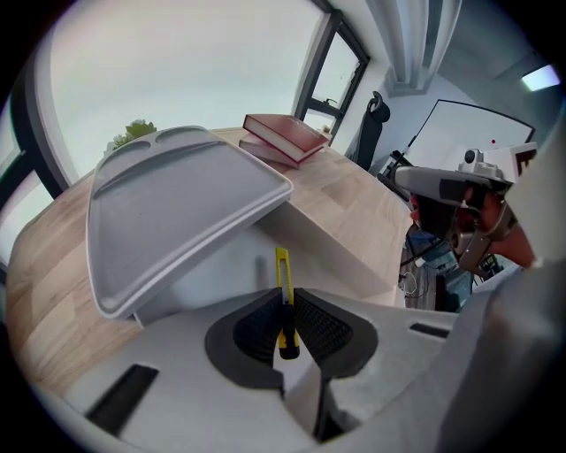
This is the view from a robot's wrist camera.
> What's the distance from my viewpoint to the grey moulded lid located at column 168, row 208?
around 9.0cm
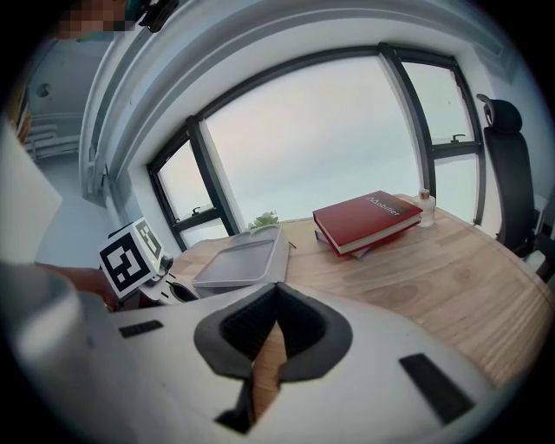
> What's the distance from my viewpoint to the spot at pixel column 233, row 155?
around 96.7cm
